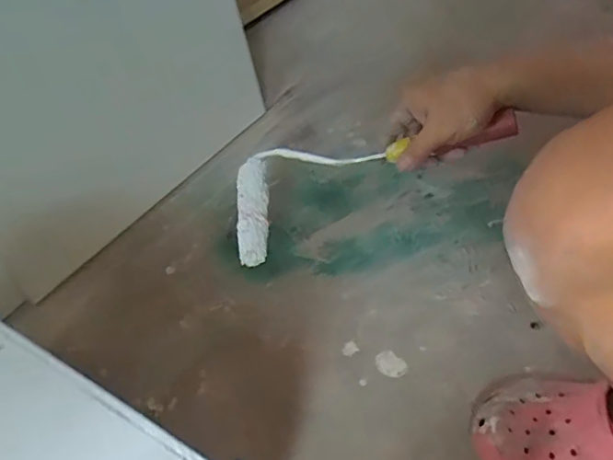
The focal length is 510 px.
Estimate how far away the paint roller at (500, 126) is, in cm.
53.6
